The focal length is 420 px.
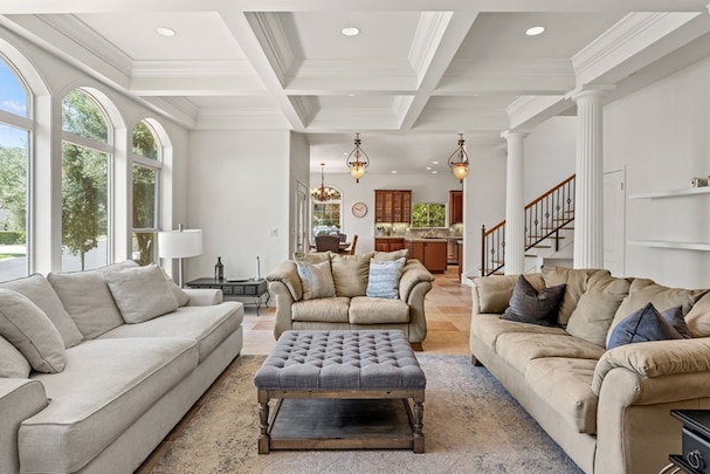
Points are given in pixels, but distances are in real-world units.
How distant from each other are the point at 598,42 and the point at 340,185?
9.63 meters

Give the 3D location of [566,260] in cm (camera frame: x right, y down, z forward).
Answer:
(381, 42, 753)

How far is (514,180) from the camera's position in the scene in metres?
6.28

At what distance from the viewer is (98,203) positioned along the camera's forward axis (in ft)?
14.4

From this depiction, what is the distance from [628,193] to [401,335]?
4240 millimetres

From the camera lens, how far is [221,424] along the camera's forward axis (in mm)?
2603

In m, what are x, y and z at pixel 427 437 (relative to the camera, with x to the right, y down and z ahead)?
(0.43, 1.18, 2.44)

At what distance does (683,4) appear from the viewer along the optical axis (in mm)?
2729

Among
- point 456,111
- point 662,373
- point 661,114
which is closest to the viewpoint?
point 662,373

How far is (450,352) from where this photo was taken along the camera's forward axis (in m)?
4.09

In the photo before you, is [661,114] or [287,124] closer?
[661,114]

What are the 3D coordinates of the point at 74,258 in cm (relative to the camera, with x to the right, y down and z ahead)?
(-267, 20, 392)

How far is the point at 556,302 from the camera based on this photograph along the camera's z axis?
330 centimetres

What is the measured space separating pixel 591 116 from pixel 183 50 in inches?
163

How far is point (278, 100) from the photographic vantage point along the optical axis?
4705 millimetres

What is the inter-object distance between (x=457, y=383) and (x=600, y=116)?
3.09 metres

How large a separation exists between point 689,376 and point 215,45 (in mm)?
4158

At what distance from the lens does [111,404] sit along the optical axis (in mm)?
1835

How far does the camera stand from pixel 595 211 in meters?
4.33

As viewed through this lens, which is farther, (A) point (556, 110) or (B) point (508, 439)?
(A) point (556, 110)

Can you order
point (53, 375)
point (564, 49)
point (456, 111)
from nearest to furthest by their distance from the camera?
point (53, 375), point (564, 49), point (456, 111)

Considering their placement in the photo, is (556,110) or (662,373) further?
(556,110)

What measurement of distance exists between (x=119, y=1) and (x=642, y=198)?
5381 mm
